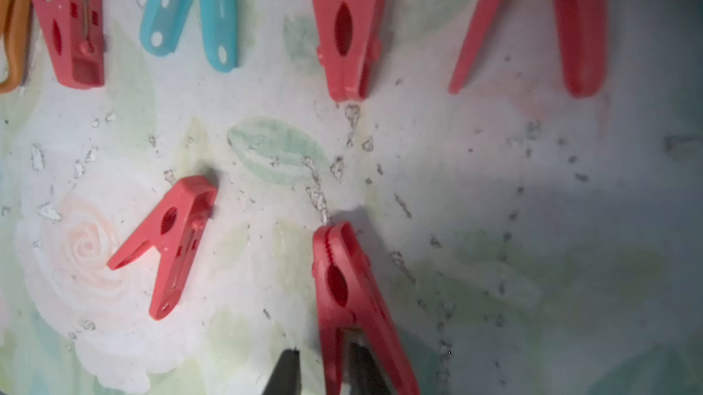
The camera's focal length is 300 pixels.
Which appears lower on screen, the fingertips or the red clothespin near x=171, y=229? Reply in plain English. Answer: The fingertips are lower in the photo.
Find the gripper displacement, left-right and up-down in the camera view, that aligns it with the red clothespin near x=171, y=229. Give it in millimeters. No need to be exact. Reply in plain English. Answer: For the TCP to aim directly at the red clothespin near x=171, y=229, the required in-plane correction is 51 mm left and 31 mm up.
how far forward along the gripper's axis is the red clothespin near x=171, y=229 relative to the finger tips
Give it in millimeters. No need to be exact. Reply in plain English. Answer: For the fingertips to be even with the red clothespin near x=171, y=229, the arm must advance 23 mm.
